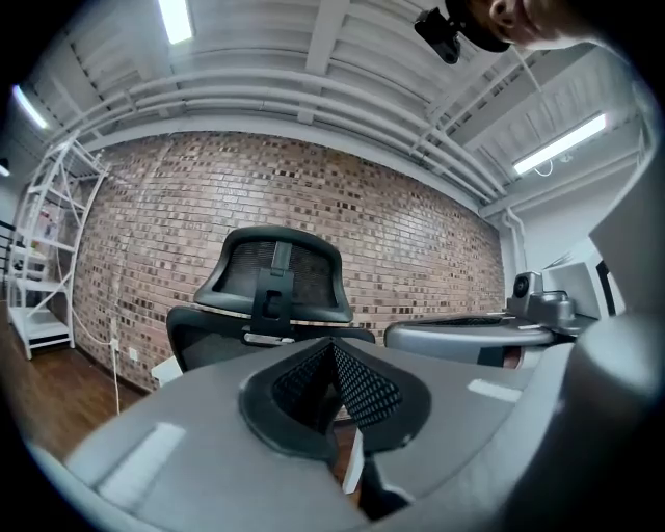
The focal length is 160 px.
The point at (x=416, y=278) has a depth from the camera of 129 centimetres.
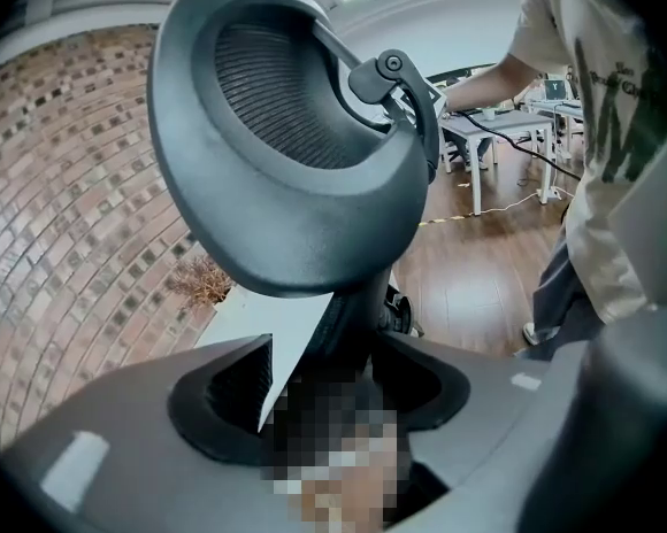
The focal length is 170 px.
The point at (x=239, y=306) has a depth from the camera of 58 centimetres.
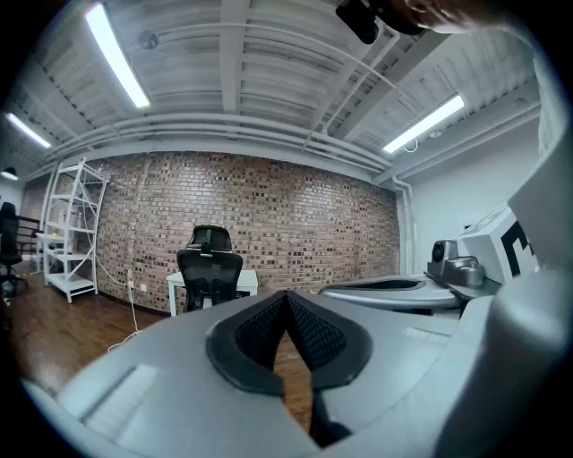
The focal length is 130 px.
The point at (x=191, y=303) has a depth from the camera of 96 centimetres.
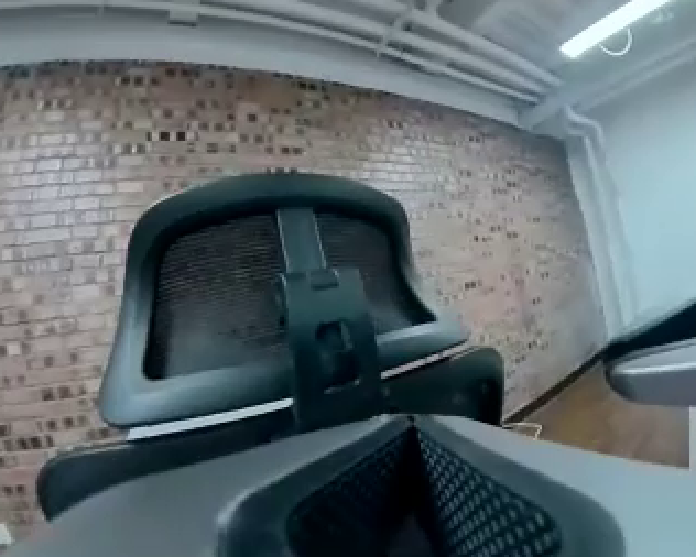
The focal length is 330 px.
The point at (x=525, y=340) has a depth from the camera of 220 centimetres.
